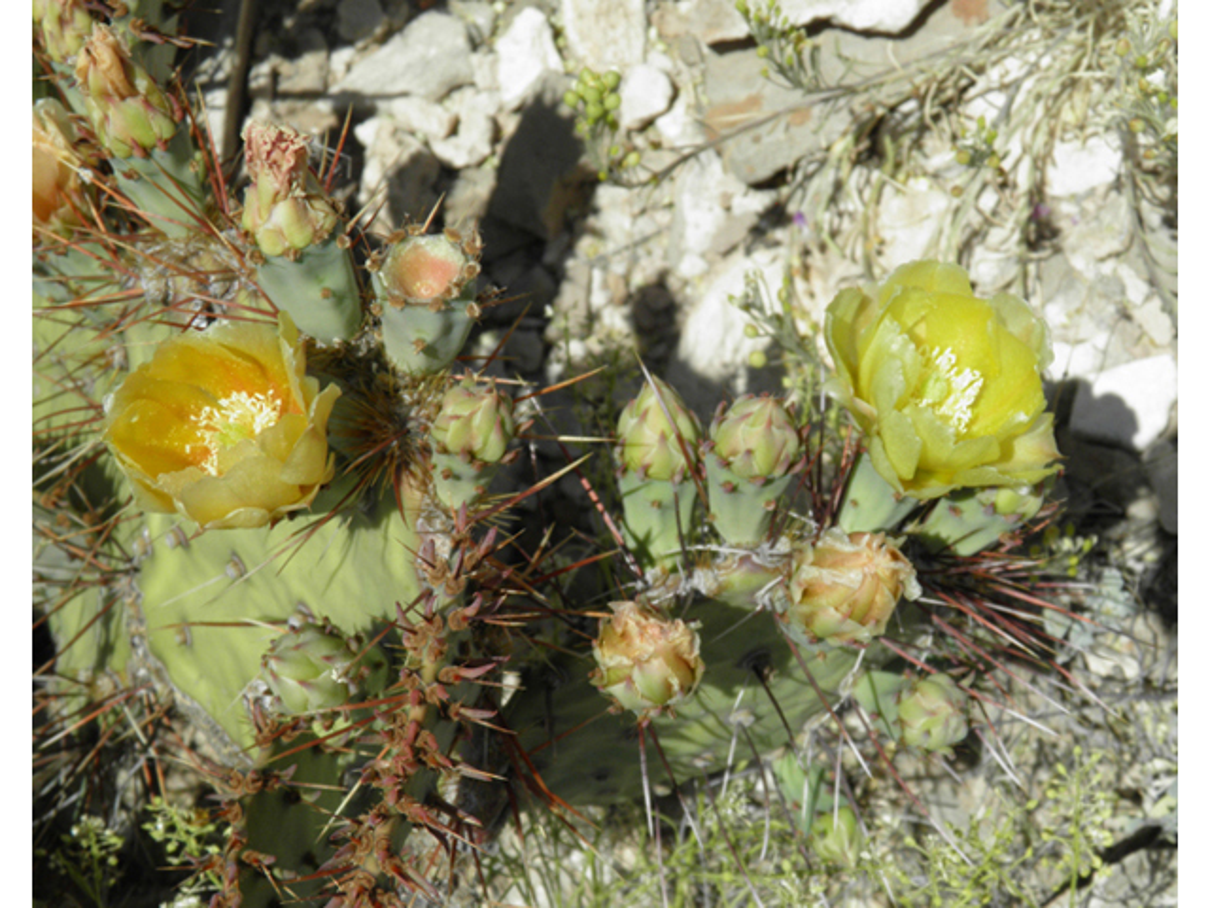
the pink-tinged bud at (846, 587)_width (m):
0.039
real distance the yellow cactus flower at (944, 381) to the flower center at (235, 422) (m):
0.216
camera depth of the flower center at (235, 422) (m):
0.406
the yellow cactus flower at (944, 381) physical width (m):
0.078
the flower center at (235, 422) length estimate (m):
0.030
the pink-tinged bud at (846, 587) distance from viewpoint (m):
0.382
